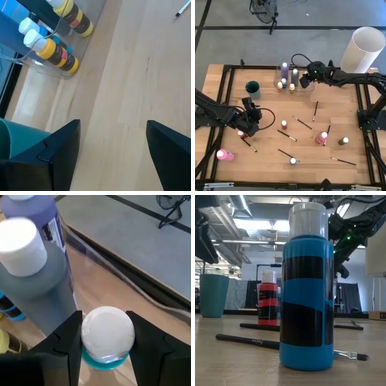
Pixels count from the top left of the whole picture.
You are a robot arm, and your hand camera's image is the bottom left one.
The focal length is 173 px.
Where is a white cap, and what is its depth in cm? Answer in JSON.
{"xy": [107, 329], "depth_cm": 8.4}
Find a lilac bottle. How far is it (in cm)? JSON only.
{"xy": [35, 214], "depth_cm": 14.8}
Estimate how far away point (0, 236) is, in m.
0.093
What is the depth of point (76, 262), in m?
0.292
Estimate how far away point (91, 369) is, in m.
0.208
